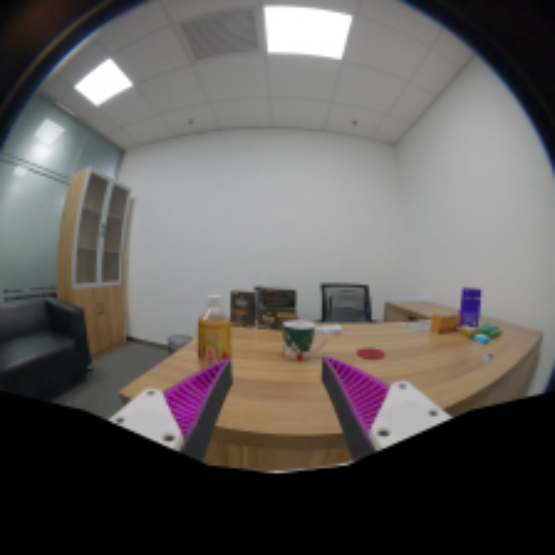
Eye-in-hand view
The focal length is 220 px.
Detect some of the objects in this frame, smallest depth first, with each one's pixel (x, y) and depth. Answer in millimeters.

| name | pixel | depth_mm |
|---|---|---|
| yellow drink bottle | [214, 325] | 383 |
| green mug | [298, 335] | 543 |
| orange box | [439, 323] | 701 |
| dark brown box | [268, 318] | 846 |
| dark brown box | [266, 296] | 848 |
| dark brown box | [241, 301] | 862 |
| wooden cabinet | [392, 310] | 1564 |
| black office chair | [340, 301] | 1652 |
| gray trash can | [177, 340] | 1802 |

